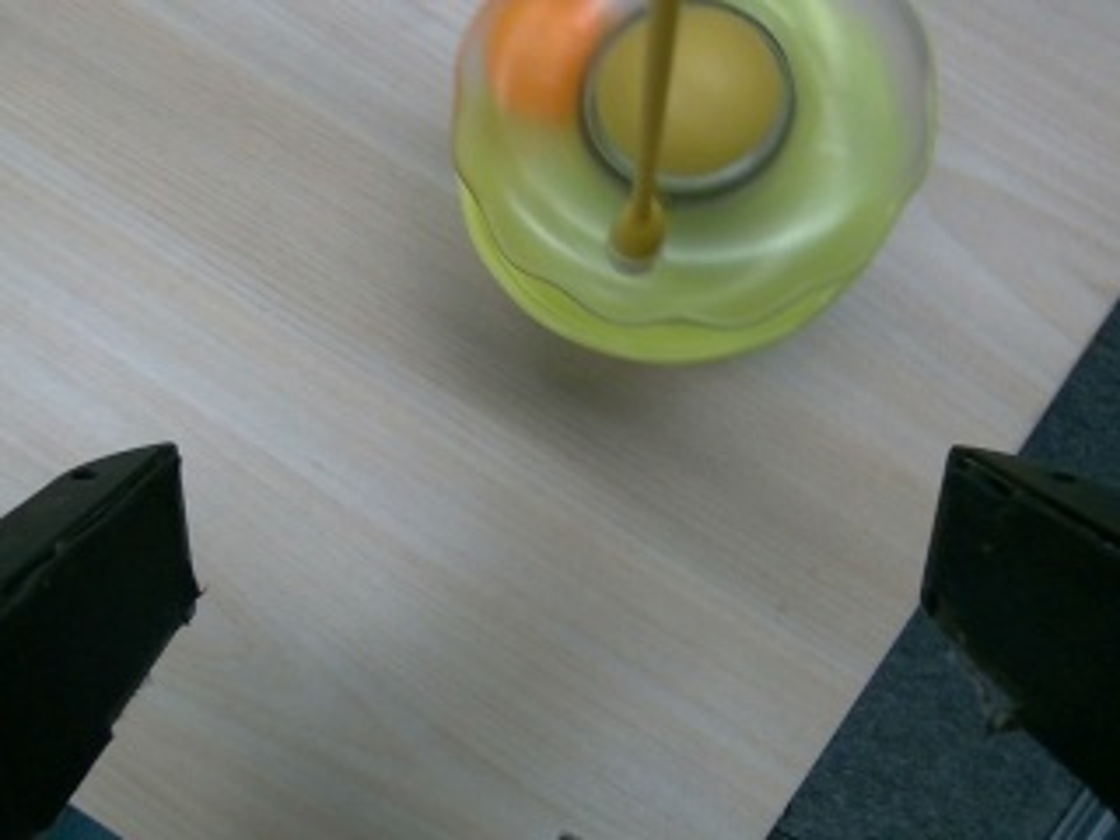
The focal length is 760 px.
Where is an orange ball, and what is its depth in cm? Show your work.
Location: (533, 78)
Opposite edges: (488, 61), (586, 61)
Apparent size = 586 - 488 = 98 px
Real size ≈ 1.8 cm
Distance from the camera = focal length · real size / apparent size = 760 · 1.8 / 98 = 14.0 cm
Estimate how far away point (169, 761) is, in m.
0.20
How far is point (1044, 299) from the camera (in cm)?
18.3
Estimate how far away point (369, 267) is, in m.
0.19
